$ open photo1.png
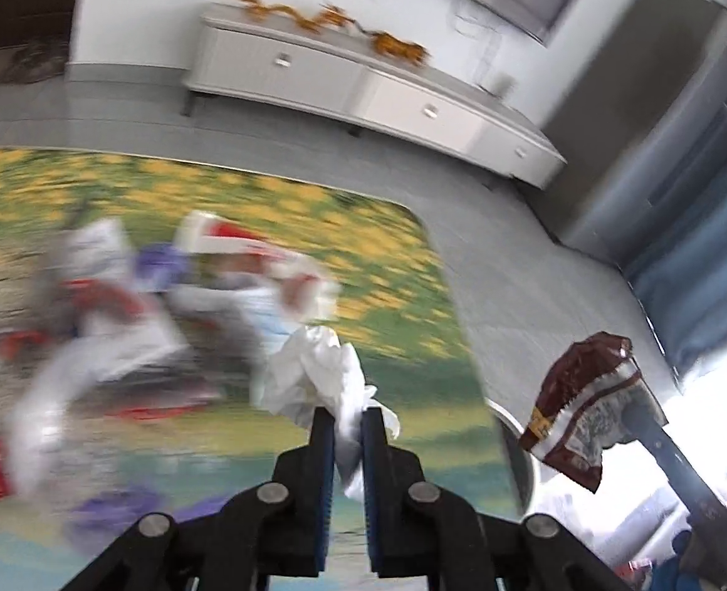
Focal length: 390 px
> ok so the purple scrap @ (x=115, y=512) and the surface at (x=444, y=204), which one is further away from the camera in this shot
The surface at (x=444, y=204)
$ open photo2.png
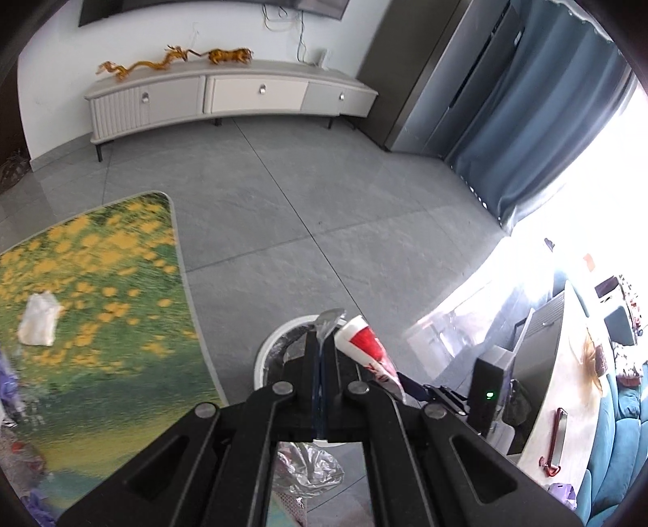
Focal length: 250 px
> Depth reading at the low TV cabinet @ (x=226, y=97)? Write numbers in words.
One thousand ten millimetres
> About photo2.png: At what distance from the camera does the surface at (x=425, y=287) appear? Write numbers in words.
One thousand two millimetres
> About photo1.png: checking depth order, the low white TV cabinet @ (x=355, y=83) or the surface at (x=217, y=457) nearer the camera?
The surface at (x=217, y=457)
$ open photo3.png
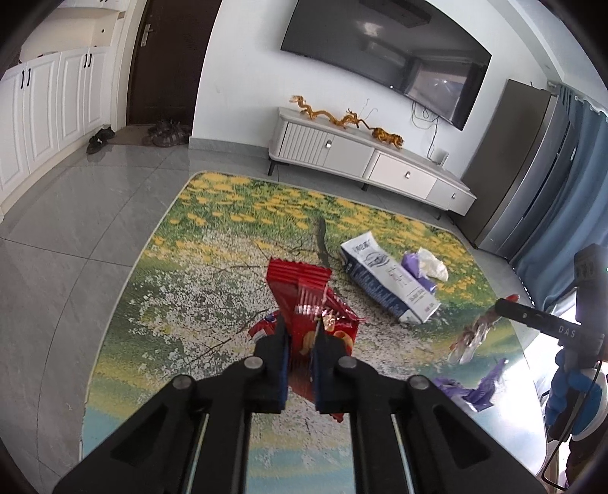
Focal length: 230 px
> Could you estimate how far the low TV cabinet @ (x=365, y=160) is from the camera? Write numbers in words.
One thousand four hundred four millimetres
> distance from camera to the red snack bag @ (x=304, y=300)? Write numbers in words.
Ninety-five millimetres
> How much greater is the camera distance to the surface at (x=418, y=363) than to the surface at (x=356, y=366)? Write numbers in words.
One hundred thirty-three millimetres
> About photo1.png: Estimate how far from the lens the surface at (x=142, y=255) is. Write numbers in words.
Two hundred thirty-one millimetres
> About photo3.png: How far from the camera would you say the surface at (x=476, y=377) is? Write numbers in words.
Two hundred three millimetres
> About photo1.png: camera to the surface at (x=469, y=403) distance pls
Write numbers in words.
Three hundred twenty-eight millimetres
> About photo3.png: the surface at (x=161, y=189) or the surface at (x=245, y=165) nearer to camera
The surface at (x=161, y=189)
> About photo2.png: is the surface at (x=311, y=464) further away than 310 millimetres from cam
No
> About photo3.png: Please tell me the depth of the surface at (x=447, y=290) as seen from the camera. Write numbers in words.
Three hundred thirteen millimetres
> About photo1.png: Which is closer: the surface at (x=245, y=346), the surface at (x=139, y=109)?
The surface at (x=245, y=346)
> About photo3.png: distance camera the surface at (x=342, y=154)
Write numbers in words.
One thousand three hundred sixty-one millimetres
